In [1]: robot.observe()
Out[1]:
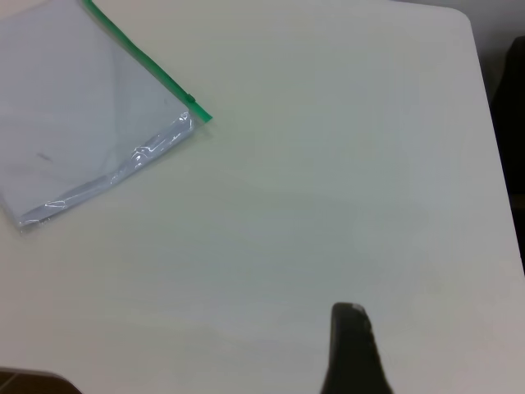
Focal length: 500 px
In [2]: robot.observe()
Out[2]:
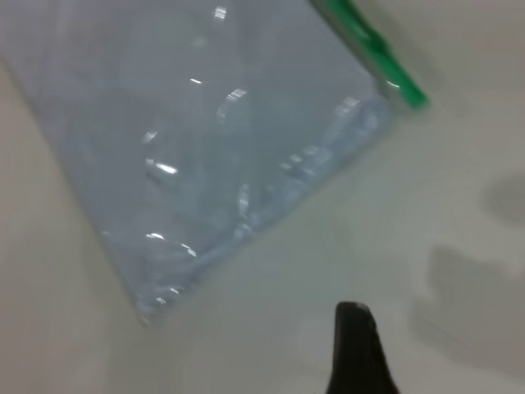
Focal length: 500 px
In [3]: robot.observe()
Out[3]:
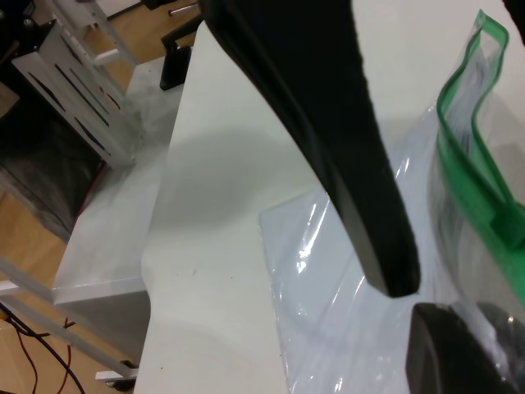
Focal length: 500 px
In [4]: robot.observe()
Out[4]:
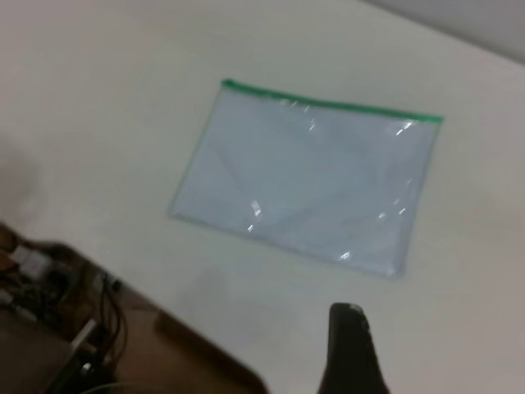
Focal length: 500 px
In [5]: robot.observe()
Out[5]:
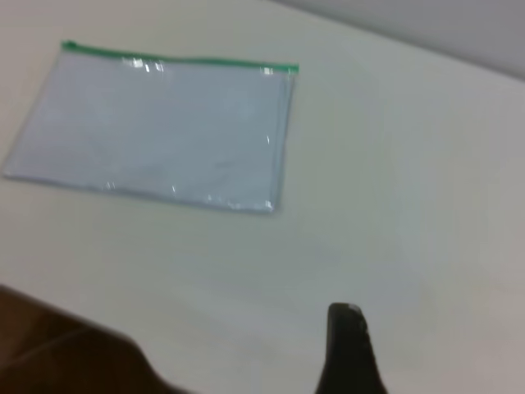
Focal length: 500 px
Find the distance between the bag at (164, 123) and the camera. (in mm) 613 millimeters or so.
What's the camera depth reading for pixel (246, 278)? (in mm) Estimated at 513 millimeters.
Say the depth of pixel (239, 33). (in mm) Around 717 millimeters.
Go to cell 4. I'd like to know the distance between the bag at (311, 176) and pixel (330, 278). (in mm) Best guess: 139 millimeters.
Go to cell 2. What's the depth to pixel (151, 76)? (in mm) The camera is 362 millimeters from pixel (151, 76).
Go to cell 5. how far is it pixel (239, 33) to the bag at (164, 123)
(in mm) I get 199 millimeters.
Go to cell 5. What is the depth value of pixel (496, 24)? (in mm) I'd estimate 686 millimeters.
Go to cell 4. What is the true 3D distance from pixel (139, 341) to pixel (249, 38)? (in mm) ~671 millimeters
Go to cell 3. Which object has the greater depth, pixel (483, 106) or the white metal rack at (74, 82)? I'd go with the white metal rack at (74, 82).
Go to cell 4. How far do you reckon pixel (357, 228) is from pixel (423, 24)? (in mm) Somewhere around 343 millimeters.
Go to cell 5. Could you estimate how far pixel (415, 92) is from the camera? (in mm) Its depth is about 686 millimeters.
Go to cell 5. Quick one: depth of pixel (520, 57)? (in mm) Roughly 710 millimeters.
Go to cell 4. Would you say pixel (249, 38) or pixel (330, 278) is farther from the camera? Pixel (249, 38) is more distant.
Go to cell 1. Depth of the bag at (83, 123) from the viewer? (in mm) It's roughly 568 millimeters from the lens.
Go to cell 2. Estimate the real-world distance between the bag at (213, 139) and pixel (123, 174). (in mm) 77 millimeters or so.
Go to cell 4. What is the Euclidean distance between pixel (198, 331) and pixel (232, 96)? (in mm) Around 339 millimeters.
